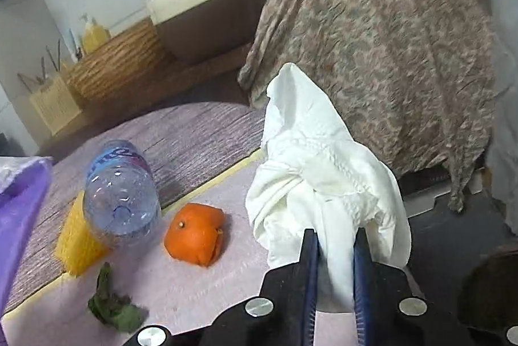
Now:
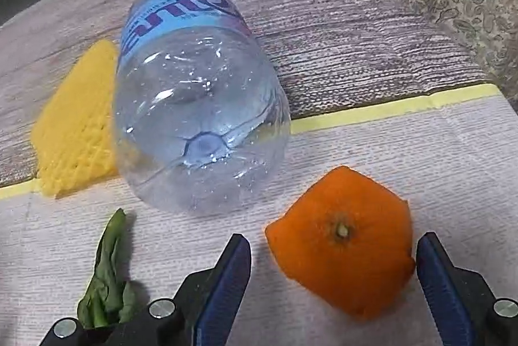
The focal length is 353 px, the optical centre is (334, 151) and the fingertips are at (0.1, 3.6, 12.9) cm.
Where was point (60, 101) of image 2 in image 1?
[66, 231]
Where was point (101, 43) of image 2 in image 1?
[80, 195]
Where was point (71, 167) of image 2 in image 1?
[80, 258]
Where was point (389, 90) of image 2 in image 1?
[228, 163]
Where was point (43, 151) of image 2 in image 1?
[64, 259]
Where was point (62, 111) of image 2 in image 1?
[69, 235]
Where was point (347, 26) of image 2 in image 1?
[211, 137]
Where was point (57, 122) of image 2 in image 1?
[68, 243]
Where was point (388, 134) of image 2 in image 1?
[226, 185]
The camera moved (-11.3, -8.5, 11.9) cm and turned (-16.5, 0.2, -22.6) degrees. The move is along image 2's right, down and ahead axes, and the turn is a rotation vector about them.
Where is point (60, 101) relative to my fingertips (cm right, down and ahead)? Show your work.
Same point in image 1: (66, 231)
Lens distortion: large, but it has little effect on this depth
Corrected for the turn = (66, 231) rotated by (16.5, -0.2, 22.6) degrees = (68, 19)
Parallax in y = 19 - 101 = -82 px
Pixels from centre = 19 - 151 = -132 px
Depth = (focal length * move down - pixels from centre * move ahead) / parallax = (353 * (-8.5) - (-132) * 11.9) / (-82) = (-3000.5 - (-1570.8)) / (-82) = -1429.7 / (-82) = 17.4 cm
Right of the camera: about -17.6 cm
Down from the camera: about -3.2 cm
Offset = (right, down, depth) - fingertips = (-17.6, -3.2, 17.4) - (0.1, 3.6, 12.9) = (-17.7, -6.8, 4.5) cm
Is that point where the fingertips would close? no
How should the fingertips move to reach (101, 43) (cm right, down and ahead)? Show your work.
Same point in image 1: (80, 195)
Lens distortion: large, but it has little effect on this depth
Corrected for the turn = (80, 195) rotated by (16.5, -0.2, 22.6) degrees = (89, -12)
Parallax in y = -12 - 43 = -55 px
Pixels from centre = -12 - 151 = -163 px
Depth = (focal length * move down - pixels from centre * move ahead) / parallax = (353 * (-8.5) - (-163) * 11.9) / (-55) = (-3000.5 - (-1939.7)) / (-55) = -1060.8 / (-55) = 19.3 cm
Right of the camera: about -15.8 cm
Down from the camera: about -7.3 cm
Offset = (right, down, depth) - fingertips = (-15.8, -7.3, 19.3) - (0.1, 3.6, 12.9) = (-15.9, -10.9, 6.4) cm
Is that point where the fingertips would close? no
